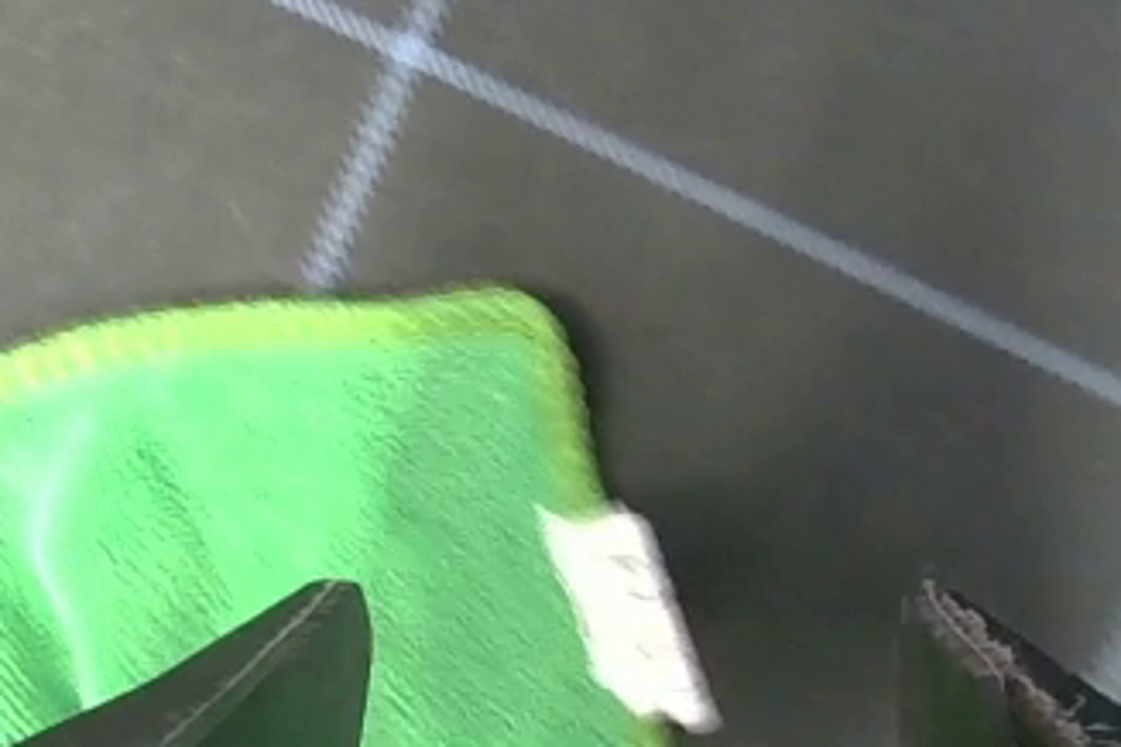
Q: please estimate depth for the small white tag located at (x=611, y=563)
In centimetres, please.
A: 15.4
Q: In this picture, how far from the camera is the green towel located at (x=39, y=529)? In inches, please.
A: 6.7
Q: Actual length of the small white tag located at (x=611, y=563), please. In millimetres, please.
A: 26
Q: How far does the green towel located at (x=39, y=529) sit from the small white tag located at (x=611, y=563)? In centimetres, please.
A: 7.5
